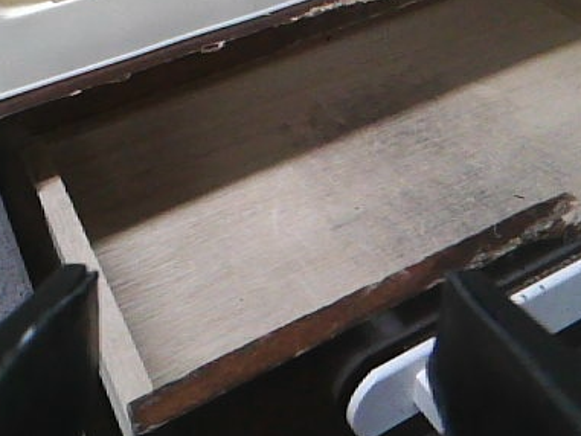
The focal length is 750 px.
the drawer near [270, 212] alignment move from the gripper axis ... 0.4 cm to the right / 8.1 cm down
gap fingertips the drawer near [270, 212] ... 20.2 cm
